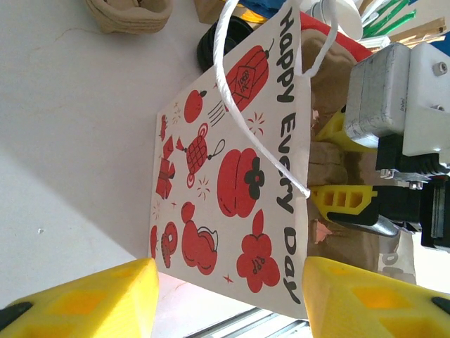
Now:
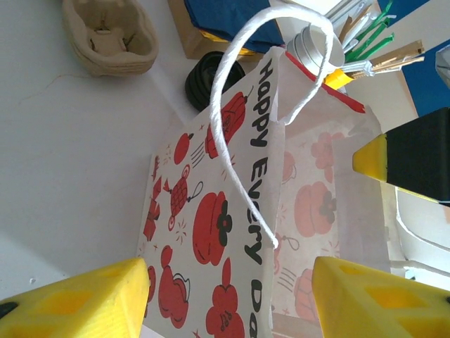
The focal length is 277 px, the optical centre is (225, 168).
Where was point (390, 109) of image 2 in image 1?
hidden
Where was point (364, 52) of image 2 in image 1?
[384, 27]
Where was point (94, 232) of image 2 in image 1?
[101, 190]
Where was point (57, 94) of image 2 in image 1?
[67, 47]
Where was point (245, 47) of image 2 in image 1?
[259, 14]
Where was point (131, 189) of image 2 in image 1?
[138, 150]
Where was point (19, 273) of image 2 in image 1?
[27, 223]
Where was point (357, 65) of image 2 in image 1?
[375, 41]
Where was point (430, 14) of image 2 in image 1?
out of view
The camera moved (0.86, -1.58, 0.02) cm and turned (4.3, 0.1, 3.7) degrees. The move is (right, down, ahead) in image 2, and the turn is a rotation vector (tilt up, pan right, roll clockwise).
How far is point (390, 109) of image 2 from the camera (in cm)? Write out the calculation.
In image 1: hidden, so can't triangulate
Estimated depth ≈ 73.6 cm
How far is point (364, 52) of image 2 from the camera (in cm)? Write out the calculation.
In image 1: (384, 27)
Lens distortion: small
Without the rotation = (384, 27) rotated by (-4.3, -0.1, -3.7) degrees = (369, 43)
Disparity in y = 43 − 52 = -9 px, too small to triangulate
Estimated depth ≈ 59.1 cm
